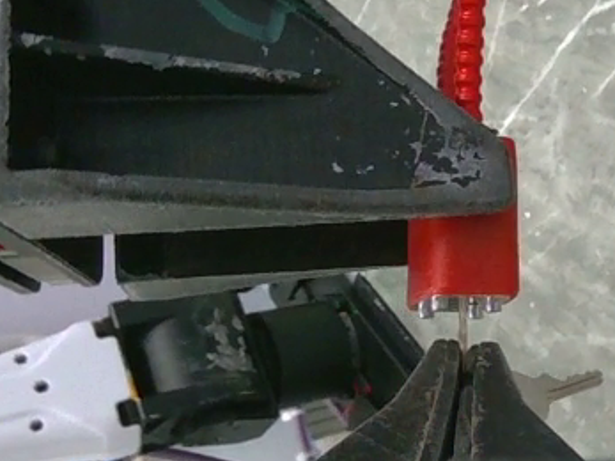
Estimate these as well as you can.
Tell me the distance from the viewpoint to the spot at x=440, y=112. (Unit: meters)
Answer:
~0.136 m
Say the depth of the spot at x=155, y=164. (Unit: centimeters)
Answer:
~13.4 cm
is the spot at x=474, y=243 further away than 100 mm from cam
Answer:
yes
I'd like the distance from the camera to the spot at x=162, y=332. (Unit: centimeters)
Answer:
~42.8 cm
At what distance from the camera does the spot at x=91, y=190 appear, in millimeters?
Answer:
~120 mm
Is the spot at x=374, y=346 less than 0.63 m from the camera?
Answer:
yes
